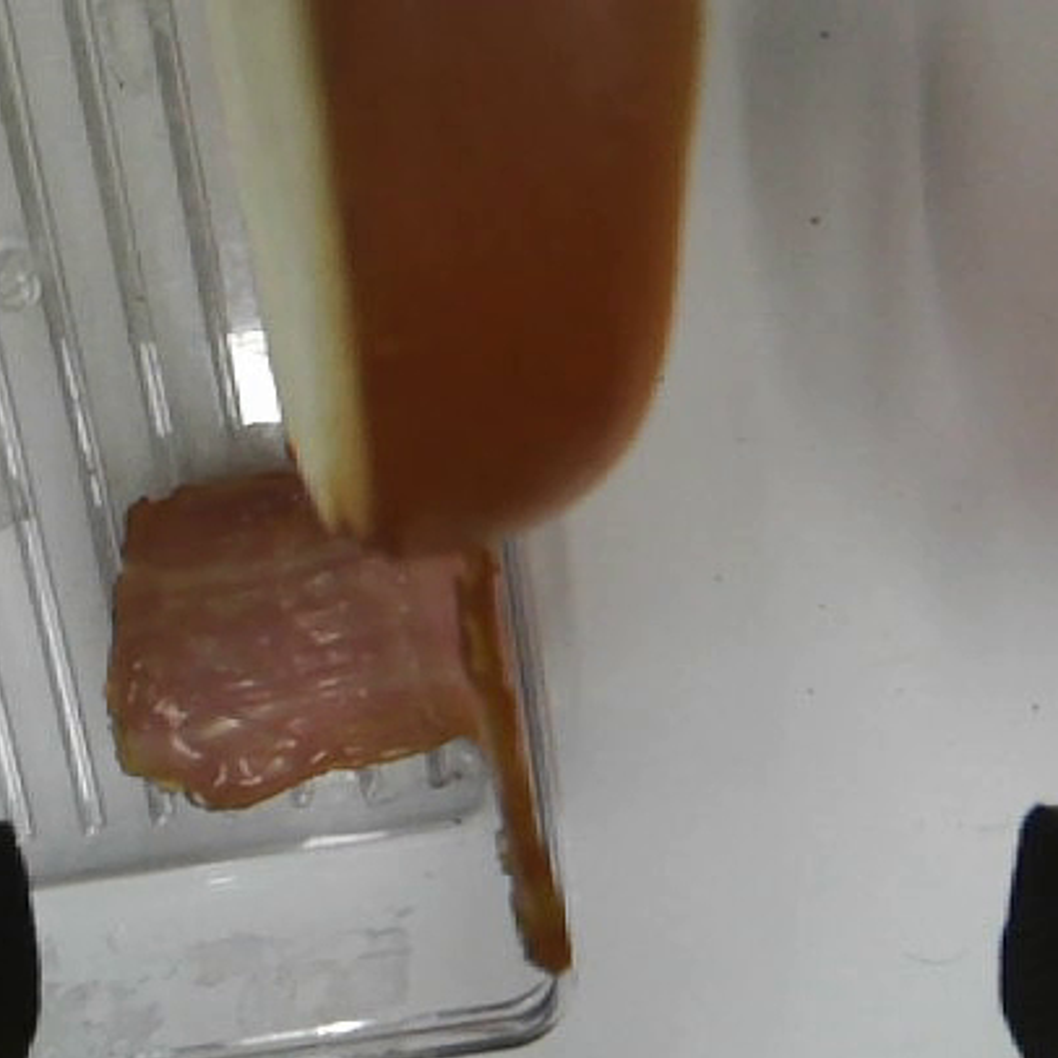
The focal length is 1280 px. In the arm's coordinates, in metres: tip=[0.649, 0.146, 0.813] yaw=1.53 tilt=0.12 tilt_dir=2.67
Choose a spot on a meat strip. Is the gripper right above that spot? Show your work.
Meat strip: at (293, 665)
Going straight down, the gripper lands at: (490, 701)
Error right in the picture ~ -0.027 m
Error up in the picture ~ 0.002 m
Picture right, in the arm's axes = (cos(yaw), sin(yaw)) = (cos(1.53), sin(1.53)) = (0.041, 0.999)
Picture up, in the arm's axes = (-sin(yaw), cos(yaw)) = (-0.999, 0.041)
Move = error right * picture right + error up * picture up = -0.027 * (0.041, 0.999) + 0.002 * (-0.999, 0.041) = (-0.003, -0.027) m
New position = tip + move = (0.649, 0.146) + (-0.003, -0.027) = (0.646, 0.119) m
Length of the move = sqrt((-0.003)**2 + (-0.027)**2) = 0.027 m
Lined up (within 0.02 m)? 0.027 >= 0.02, so no
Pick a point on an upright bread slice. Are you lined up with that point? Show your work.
Upright bread slice: at (475, 235)
Going straight down, the gripper lands at: (490, 701)
Error right in the picture ~ -0.006 m
Error up in the picture ~ 0.061 m
Picture right, in the arm's axes = (cos(yaw), sin(yaw)) = (cos(1.53), sin(1.53)) = (0.041, 0.999)
Picture up, in the arm's axes = (-sin(yaw), cos(yaw)) = (-0.999, 0.041)
Move = error right * picture right + error up * picture up = -0.006 * (0.041, 0.999) + 0.061 * (-0.999, 0.041) = (-0.061, -0.003) m
New position = tip + move = (0.649, 0.146) + (-0.061, -0.003) = (0.588, 0.143) m
Length of the move = sqrt((-0.061)**2 + (-0.003)**2) = 0.061 m
Lined up (within 0.02 m)? 0.061 >= 0.02, so no
